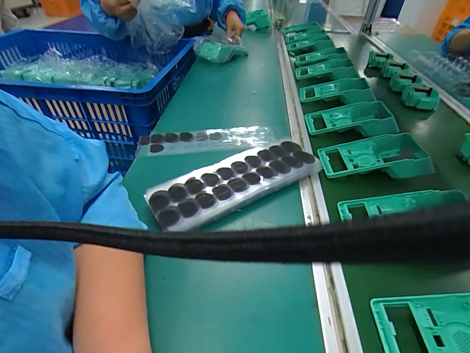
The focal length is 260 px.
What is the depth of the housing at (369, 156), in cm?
47.7
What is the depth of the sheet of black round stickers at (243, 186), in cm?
42.5
